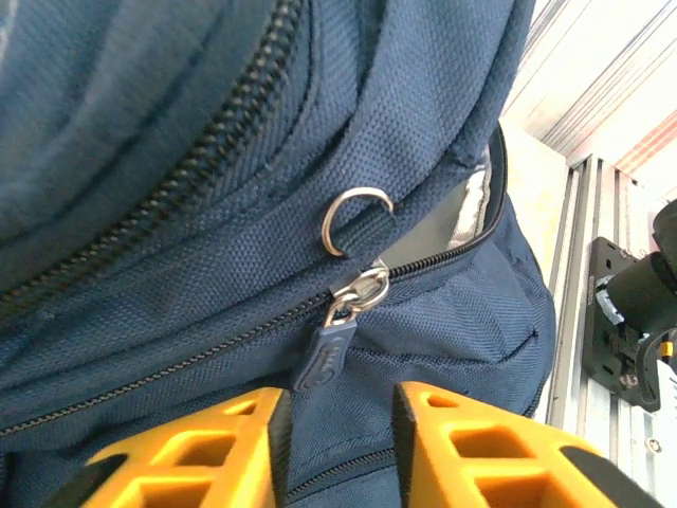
[request] I'd like the distance from the camera to point (x=607, y=118). [centimeters]
[reply] 59.2 cm.
[request] What's the camera depth reading for point (x=561, y=402)? [centimeters]
[reply] 33.1 cm.
[request] Find the distance between point (x=340, y=251) and the camera. [centimeters]
[reply] 8.9 cm.
[request] If I'm looking through this camera, how far away is point (x=582, y=101)? [centimeters]
[reply] 59.4 cm.
[request] How far is point (x=510, y=181) from me, looking through this camera? [centimeters]
[reply] 49.7 cm.
[request] Point (x=180, y=380) and point (x=637, y=213): which one is nearer to the camera?
[reply] Point (x=180, y=380).
[request] How far apart, point to point, are point (x=340, y=251) and point (x=510, y=181)? [centimeters]
[reply] 46.8 cm.
